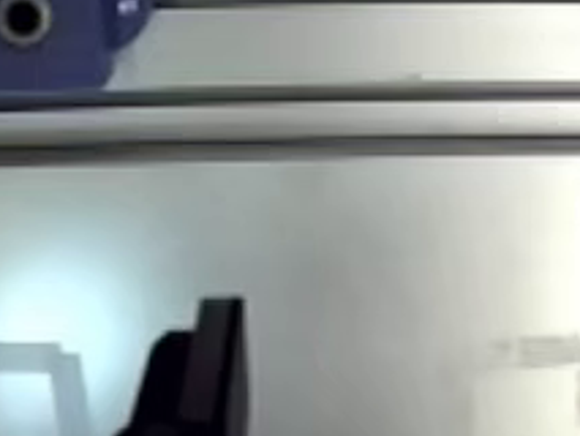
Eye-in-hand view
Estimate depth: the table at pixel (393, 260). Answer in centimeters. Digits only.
54.5
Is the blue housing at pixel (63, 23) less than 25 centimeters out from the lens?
No.
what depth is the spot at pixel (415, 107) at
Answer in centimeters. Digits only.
52.5
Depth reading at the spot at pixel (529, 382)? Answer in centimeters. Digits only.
57.3
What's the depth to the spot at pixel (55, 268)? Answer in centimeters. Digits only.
54.8
